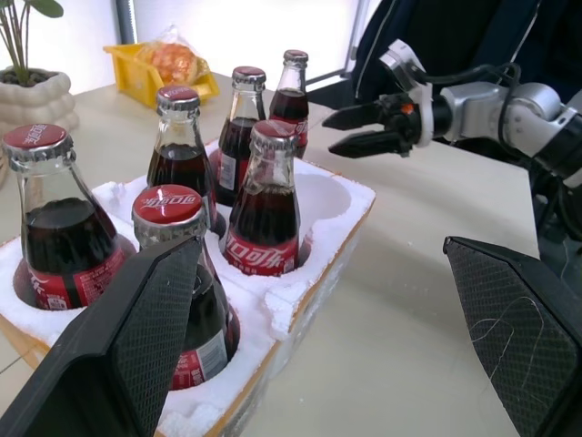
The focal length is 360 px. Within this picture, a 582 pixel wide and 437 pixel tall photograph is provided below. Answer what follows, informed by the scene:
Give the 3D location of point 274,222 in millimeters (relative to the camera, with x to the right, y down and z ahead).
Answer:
(-10, 2, 230)

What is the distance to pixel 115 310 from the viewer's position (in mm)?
62

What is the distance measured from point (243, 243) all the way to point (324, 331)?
0.132 m

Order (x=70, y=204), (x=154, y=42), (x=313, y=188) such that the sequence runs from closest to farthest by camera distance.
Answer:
(x=70, y=204), (x=313, y=188), (x=154, y=42)

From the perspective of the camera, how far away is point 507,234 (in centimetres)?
48.4

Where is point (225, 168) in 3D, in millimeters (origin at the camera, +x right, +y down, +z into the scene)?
(-58, -47, 330)

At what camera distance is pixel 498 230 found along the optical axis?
1.596ft

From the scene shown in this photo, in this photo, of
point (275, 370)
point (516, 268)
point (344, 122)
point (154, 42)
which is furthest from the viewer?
point (154, 42)

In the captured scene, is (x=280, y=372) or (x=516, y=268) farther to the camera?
(x=280, y=372)

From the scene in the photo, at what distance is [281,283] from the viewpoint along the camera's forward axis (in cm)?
23.1

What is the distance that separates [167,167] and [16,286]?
0.115 metres

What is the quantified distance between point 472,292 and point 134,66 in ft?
2.244

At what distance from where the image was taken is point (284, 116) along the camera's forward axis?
422 mm

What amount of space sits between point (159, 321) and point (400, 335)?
0.296 metres

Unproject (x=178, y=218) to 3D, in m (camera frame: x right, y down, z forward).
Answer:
(-0.044, 0.000, 0.143)

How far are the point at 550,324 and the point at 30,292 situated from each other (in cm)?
23.7

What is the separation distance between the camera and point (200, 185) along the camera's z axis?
269 millimetres

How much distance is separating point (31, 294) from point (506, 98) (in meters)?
0.419

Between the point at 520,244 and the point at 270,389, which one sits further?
the point at 520,244

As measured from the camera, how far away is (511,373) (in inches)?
2.81

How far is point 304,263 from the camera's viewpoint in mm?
250

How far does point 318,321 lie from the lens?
0.325 metres

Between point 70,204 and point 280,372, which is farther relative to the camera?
point 280,372
